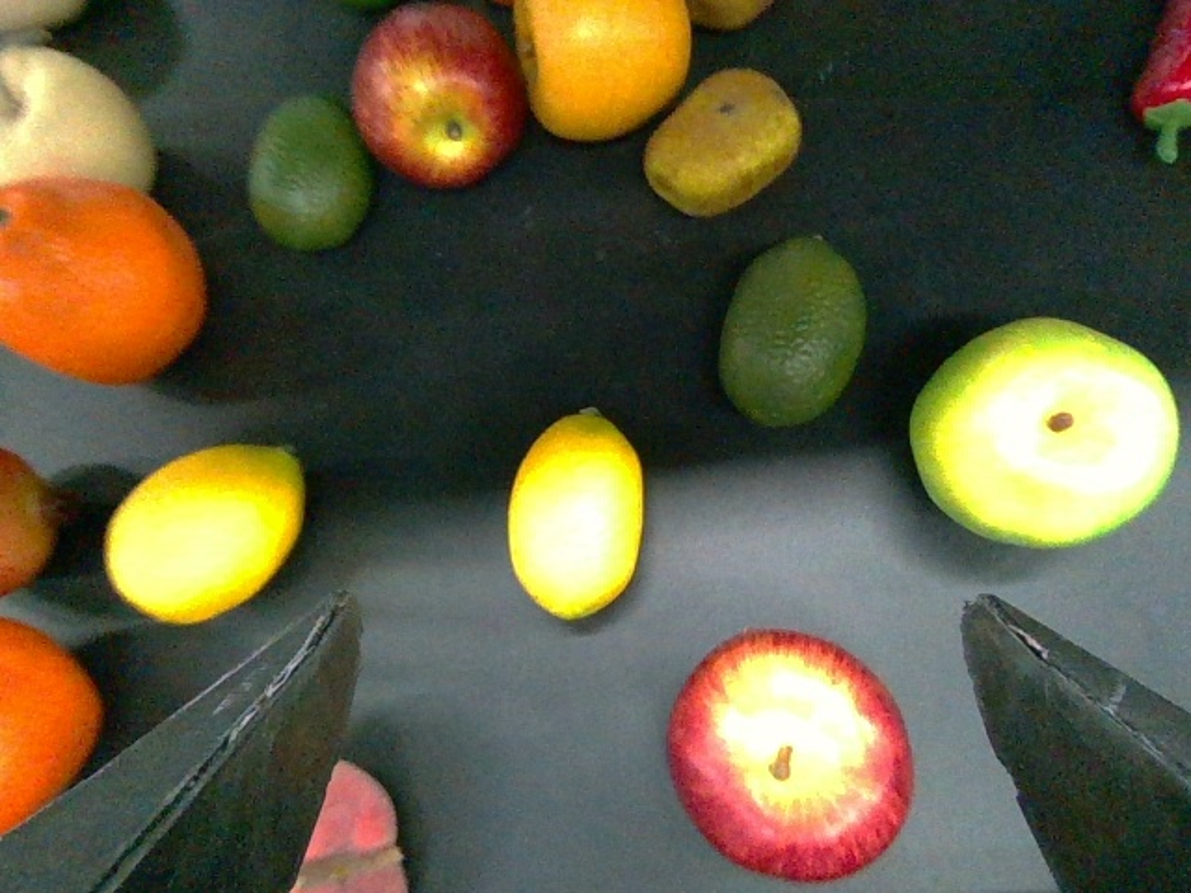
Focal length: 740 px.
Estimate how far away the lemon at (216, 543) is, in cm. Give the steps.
Physical span ≈ 6.6 cm
Edges: (174, 460), (245, 601)
Span in the image = √((245 − 174)² + (601 − 460)²) = 158 px
Depth = focal length × physical span ÷ span in the image = 740 × 6.6 ÷ 158 = 30.9 cm
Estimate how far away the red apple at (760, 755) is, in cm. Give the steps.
Physical span ≈ 7.5 cm
Edges: (669, 755), (910, 755)
Span in the image = 910 − 669 = 241 px
Depth = focal length × physical span ÷ span in the image = 740 × 7.5 ÷ 241 = 23.0 cm
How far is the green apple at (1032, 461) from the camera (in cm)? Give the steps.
Physical span ≈ 7.6 cm
Edges: (1000, 540), (1088, 327)
Span in the image = √((1088 − 1000)² + (540 − 327)²) = 230 px
Depth = focal length × physical span ÷ span in the image = 740 × 7.6 ÷ 230 = 24.5 cm
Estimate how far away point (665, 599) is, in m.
0.31
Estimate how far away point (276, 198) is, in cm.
34.8
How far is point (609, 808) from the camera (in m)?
0.29
